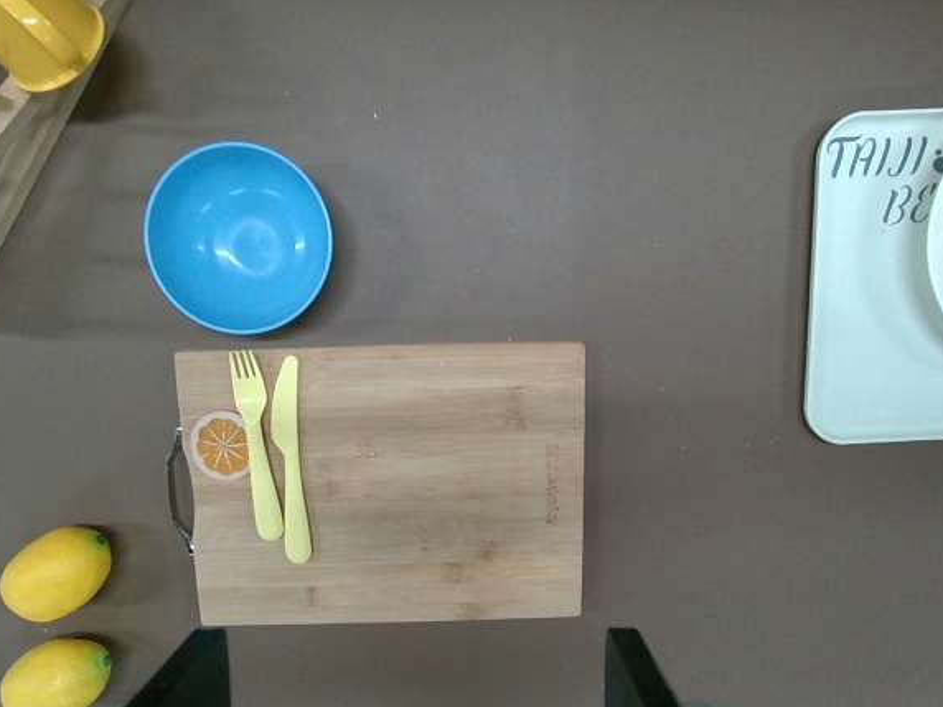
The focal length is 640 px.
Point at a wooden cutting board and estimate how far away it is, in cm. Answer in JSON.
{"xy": [444, 458], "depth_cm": 53.1}
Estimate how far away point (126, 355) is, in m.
0.52
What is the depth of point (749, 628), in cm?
56.9
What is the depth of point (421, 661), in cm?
57.1
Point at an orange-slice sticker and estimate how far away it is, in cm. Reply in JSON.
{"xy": [216, 439], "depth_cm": 52.2}
